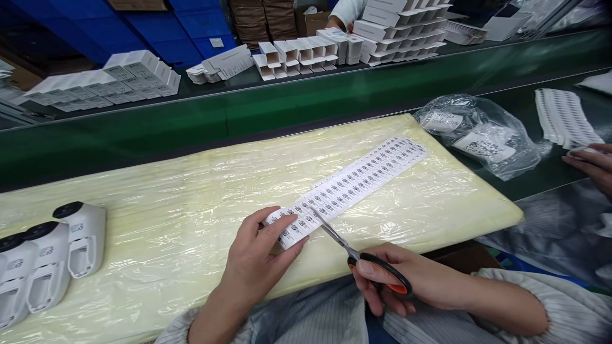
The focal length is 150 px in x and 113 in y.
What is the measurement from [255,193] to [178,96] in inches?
23.04

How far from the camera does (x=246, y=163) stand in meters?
0.315

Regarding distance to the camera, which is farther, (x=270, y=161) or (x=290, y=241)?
(x=270, y=161)

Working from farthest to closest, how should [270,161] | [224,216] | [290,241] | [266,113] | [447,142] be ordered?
[266,113], [447,142], [270,161], [224,216], [290,241]

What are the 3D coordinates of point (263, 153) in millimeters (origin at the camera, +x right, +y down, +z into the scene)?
(-104, -47, 330)

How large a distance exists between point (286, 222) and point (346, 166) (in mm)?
180

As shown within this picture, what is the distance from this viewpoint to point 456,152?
1.139 ft

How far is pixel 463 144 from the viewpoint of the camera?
1.068 feet

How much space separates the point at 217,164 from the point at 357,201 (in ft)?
0.968

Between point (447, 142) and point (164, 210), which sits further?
point (447, 142)

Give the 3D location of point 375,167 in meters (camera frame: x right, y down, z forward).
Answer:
(0.129, -0.004, 0.298)

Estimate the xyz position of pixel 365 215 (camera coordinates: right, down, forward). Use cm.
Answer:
(9.3, 10.2, 25.1)

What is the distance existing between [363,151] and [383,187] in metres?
0.109

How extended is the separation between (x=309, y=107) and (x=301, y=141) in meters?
0.217

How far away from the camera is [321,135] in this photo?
35.6 centimetres

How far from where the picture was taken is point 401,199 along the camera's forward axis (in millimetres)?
267

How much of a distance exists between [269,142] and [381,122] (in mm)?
285

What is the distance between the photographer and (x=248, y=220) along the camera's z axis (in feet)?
0.637

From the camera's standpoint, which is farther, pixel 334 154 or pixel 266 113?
pixel 266 113

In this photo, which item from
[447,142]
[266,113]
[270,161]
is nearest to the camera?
[270,161]

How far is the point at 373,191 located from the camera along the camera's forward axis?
0.887 feet

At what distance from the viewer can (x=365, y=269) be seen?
0.150 metres

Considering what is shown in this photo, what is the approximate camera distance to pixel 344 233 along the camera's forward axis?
241 mm
